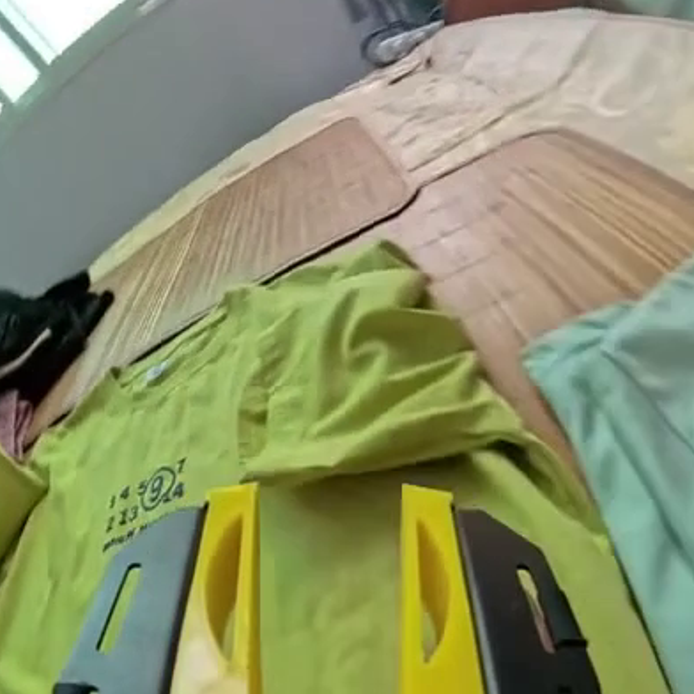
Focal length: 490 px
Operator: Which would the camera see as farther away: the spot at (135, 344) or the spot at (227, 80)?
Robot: spot at (227, 80)
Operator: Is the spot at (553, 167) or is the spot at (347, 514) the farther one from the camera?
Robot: spot at (553, 167)
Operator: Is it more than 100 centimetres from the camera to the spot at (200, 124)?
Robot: Yes
